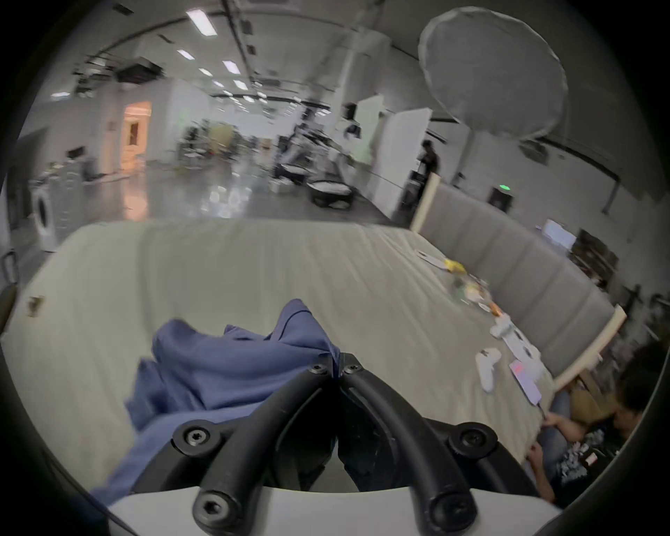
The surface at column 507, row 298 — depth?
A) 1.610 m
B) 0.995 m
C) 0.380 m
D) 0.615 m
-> D
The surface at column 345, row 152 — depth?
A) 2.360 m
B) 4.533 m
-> A
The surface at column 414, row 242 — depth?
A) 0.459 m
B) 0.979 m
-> B
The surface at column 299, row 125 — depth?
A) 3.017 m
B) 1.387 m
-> A
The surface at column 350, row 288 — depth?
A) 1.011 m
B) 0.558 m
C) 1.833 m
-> B
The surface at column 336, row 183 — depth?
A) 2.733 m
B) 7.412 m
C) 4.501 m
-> A
